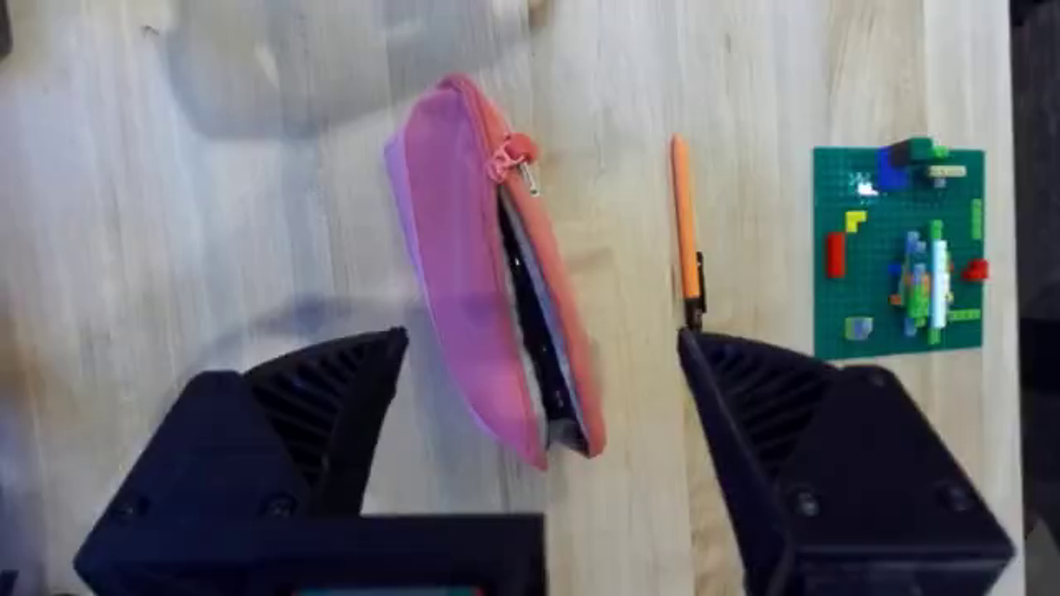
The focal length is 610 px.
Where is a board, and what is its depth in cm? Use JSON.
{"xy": [898, 249], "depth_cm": 47.0}
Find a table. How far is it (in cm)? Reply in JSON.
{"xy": [249, 216], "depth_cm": 35.7}
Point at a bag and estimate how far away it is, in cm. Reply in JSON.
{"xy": [481, 315], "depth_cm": 31.8}
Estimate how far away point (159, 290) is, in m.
0.348
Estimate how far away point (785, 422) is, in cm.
13.7
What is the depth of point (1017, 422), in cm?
50.2
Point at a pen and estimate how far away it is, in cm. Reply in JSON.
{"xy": [686, 224], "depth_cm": 42.2}
